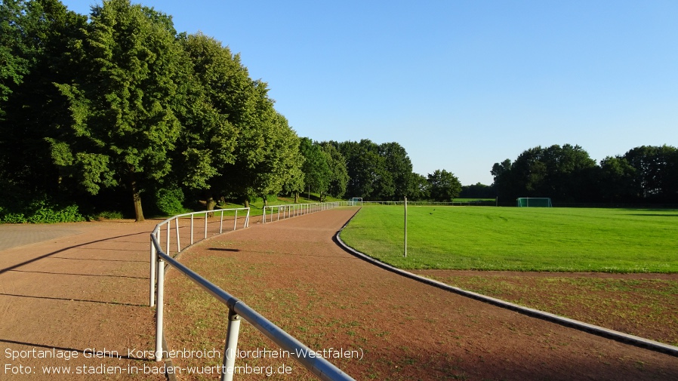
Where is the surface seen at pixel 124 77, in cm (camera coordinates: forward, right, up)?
(2219, -1108, 586)

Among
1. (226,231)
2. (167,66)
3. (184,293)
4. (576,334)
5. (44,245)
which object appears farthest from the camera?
(167,66)

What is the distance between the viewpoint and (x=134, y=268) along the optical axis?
358 inches

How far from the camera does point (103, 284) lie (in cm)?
745

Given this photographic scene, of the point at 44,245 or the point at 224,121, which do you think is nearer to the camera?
the point at 44,245

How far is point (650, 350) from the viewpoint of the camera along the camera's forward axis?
496 cm

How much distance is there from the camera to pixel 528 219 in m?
34.0

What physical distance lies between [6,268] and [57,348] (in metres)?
6.25

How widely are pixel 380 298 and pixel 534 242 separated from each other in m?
12.8

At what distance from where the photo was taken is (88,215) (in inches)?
1020

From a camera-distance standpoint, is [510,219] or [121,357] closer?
[121,357]

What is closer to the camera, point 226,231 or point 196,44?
point 226,231

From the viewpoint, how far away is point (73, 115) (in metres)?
20.2

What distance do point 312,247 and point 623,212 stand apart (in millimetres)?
52825

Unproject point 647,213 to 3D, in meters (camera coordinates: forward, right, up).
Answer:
(47.59, 34.26, -2.60)

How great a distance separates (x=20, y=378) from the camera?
3637 mm

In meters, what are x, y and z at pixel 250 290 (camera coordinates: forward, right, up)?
(7.56, -1.57, -1.77)

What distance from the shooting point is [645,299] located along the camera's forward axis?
24.9ft

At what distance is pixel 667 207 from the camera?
7638 centimetres

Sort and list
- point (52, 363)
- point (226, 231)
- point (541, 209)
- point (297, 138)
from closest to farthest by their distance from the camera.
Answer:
point (52, 363)
point (226, 231)
point (297, 138)
point (541, 209)

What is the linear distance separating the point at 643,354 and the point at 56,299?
778 cm

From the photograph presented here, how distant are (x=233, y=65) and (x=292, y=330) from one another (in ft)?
97.9

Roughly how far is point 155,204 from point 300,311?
27032mm
